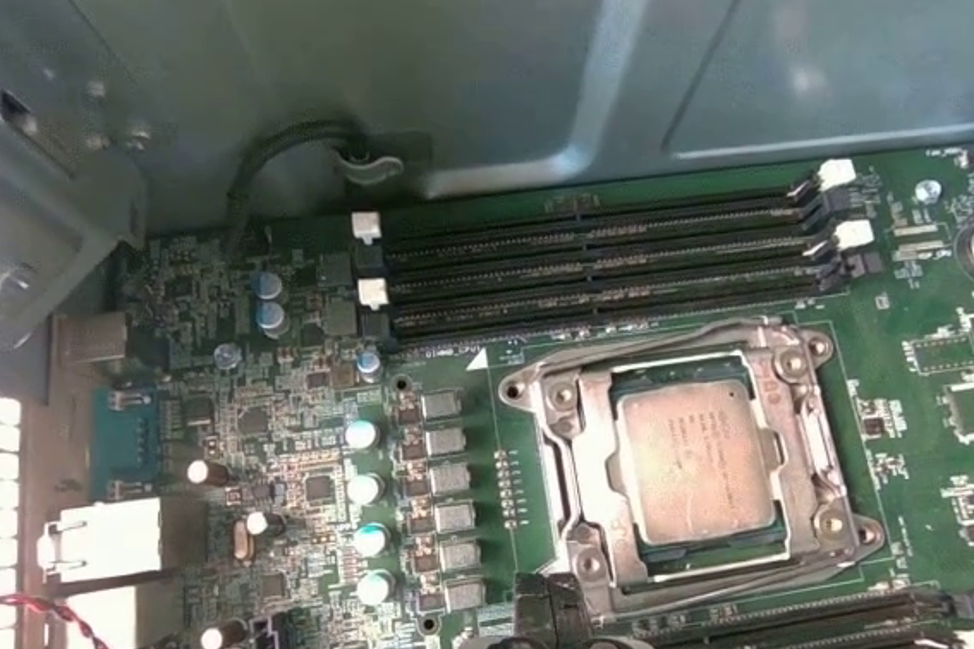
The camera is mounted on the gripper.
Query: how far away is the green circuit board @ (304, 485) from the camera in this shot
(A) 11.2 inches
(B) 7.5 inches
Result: B
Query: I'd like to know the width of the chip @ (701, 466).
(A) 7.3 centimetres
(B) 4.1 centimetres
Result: B
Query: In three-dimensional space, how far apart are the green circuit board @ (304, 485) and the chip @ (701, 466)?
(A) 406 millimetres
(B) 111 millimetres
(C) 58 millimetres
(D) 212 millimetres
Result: B
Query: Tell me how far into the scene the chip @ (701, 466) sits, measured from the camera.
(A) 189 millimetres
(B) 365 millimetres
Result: A
